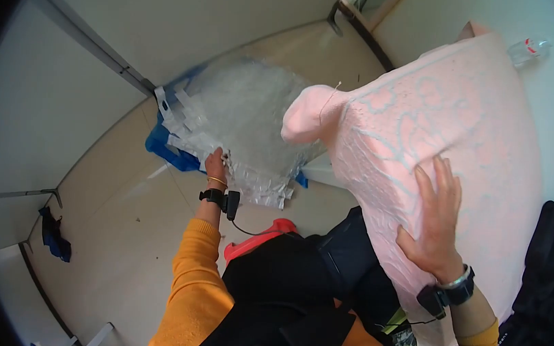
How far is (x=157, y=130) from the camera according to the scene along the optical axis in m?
0.84

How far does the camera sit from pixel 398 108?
226 millimetres

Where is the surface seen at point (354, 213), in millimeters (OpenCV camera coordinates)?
(219, 115, 559)

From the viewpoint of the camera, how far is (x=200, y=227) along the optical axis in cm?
39.8

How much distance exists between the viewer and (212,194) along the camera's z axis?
0.48m

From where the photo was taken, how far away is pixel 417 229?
22.9 cm

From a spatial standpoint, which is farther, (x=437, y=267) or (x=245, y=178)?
(x=245, y=178)

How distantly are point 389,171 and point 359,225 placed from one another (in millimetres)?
341

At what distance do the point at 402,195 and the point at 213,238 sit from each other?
36.0 centimetres

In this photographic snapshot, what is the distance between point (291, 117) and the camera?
1.073ft

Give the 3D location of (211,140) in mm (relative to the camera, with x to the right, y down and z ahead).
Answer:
(-185, -92, 568)

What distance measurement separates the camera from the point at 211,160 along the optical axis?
0.52m

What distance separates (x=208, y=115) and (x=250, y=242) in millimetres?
553

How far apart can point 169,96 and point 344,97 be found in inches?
34.88

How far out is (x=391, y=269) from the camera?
370 millimetres

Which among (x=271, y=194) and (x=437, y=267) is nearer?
(x=437, y=267)

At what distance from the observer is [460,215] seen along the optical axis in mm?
242

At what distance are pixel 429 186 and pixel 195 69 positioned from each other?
1020mm

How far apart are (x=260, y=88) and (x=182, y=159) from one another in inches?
18.06

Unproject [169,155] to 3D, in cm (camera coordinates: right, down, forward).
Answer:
(-48.8, -7.8, 86.0)
